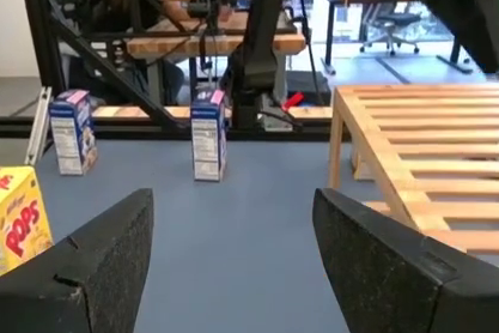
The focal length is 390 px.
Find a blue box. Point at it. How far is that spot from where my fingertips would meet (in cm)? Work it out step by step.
Where the fingertips would meet: at (242, 205), depth: about 10.9 cm
Blue box: at (71, 121), depth: about 56.9 cm
Forward = object depth - fingertip depth = 56.9 - 10.9 = 46.0 cm
Right of the fingertips: about -20.7 cm
Down from the fingertips: about -4.5 cm
Distance = sqrt(forward^2 + right^2 + down^2) = sqrt(46.0^2 + (-20.7)^2 + (-4.5)^2) = 50.6 cm
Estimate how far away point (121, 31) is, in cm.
178.1
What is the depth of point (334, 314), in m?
0.352
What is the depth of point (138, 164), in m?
0.639
